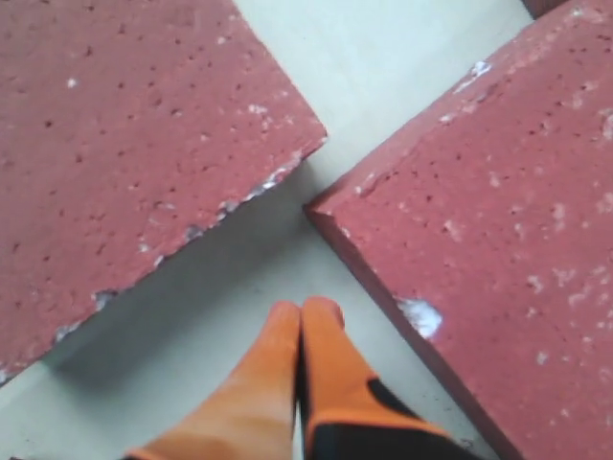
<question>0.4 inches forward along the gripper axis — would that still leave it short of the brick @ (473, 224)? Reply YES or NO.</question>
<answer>YES</answer>
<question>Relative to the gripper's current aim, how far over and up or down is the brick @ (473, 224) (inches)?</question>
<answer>Right 1.9 inches, then up 0.9 inches</answer>
